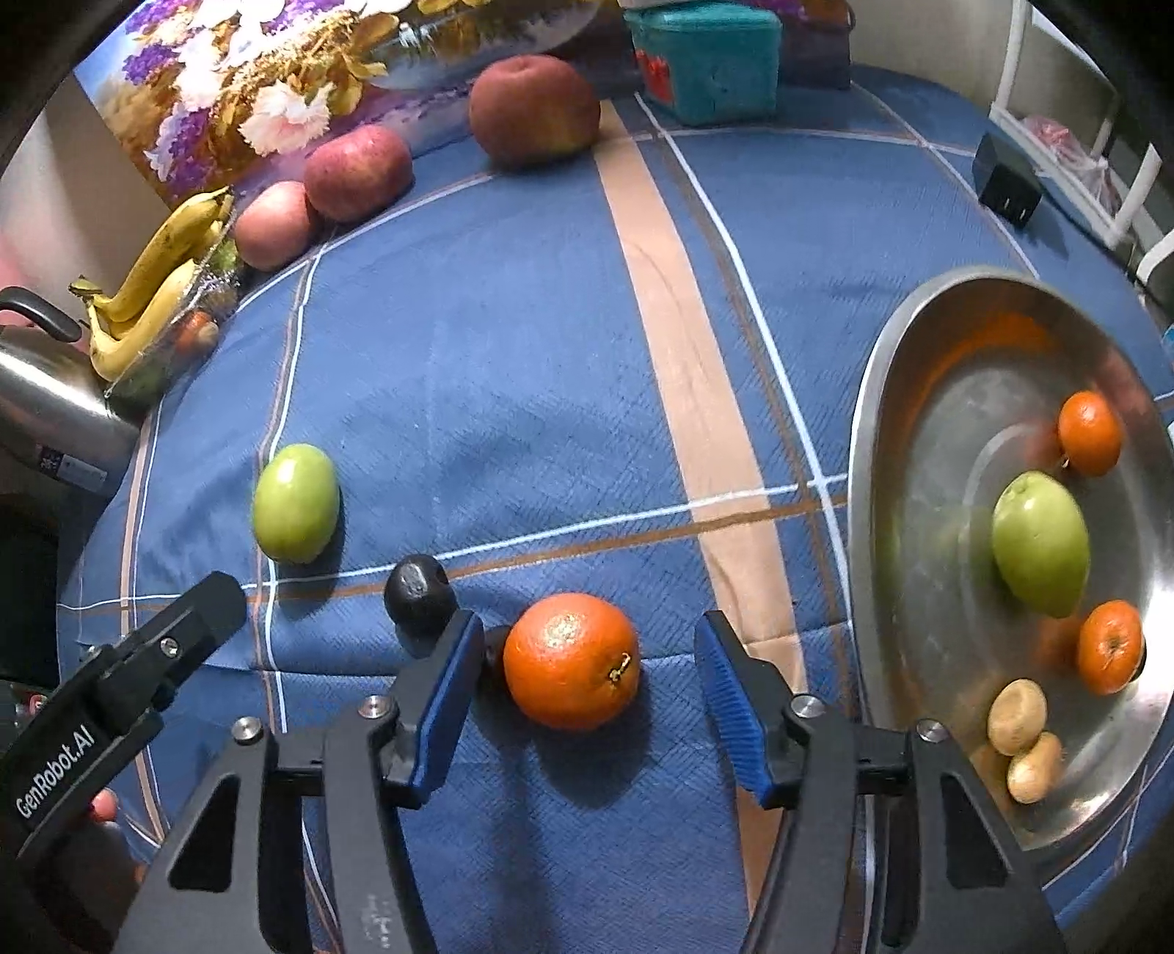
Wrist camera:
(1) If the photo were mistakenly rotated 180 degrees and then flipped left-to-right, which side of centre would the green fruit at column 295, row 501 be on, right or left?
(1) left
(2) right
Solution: (1) left
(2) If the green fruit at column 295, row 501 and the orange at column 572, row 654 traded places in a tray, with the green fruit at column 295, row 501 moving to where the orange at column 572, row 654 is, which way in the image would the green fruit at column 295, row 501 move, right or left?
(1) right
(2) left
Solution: (1) right
